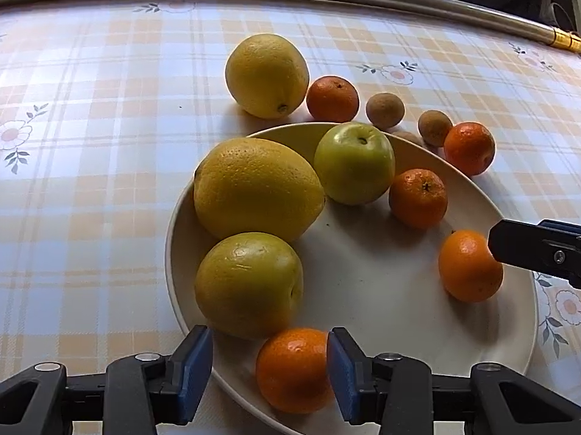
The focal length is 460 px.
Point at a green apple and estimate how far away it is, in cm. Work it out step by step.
Position in the image: (355, 156)
Endpoints: (338, 125), (372, 201)
Size in the image = sqrt((372 - 338)^2 + (201 - 125)^2) = 83 px
Actual size ≈ 4.6 cm
Depth = focal length * actual size / size in the image = 460 * 4.6 / 83 = 25.5 cm
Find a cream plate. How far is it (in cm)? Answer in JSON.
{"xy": [368, 269], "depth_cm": 24.3}
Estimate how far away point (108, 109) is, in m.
0.30
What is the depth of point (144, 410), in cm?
7.9
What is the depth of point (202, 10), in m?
0.41
